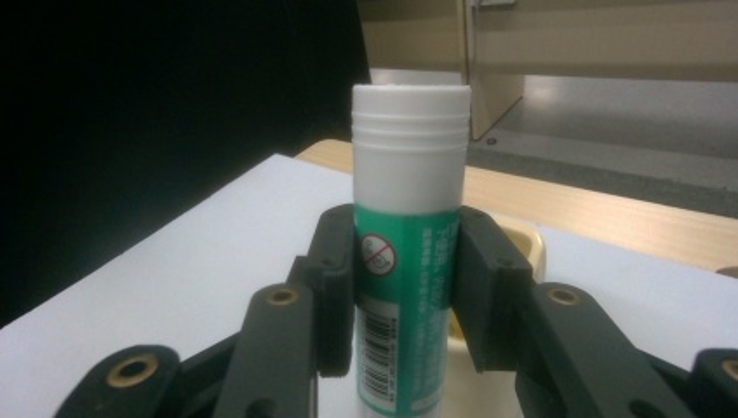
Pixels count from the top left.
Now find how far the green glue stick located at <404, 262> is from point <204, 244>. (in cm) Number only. 39.8
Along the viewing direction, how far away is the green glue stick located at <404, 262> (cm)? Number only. 8.3
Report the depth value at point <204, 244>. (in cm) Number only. 42.9
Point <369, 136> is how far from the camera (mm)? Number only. 80
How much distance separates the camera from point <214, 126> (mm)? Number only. 976
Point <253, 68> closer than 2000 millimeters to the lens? Yes.
